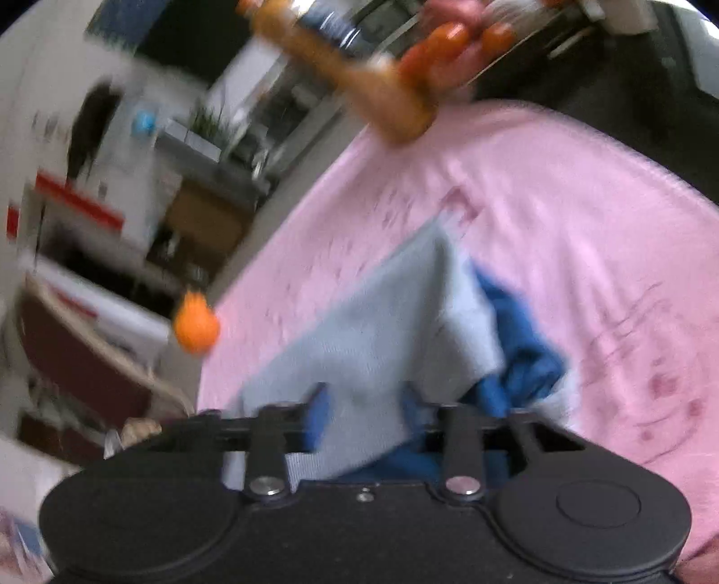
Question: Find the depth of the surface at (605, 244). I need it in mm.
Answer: 171

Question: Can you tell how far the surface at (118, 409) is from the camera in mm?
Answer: 630

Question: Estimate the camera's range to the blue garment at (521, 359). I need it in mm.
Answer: 157

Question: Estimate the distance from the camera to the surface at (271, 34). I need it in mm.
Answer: 268

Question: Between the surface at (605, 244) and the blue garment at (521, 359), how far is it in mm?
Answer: 100

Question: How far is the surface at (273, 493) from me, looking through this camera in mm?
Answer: 53

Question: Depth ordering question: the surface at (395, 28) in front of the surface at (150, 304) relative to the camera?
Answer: yes

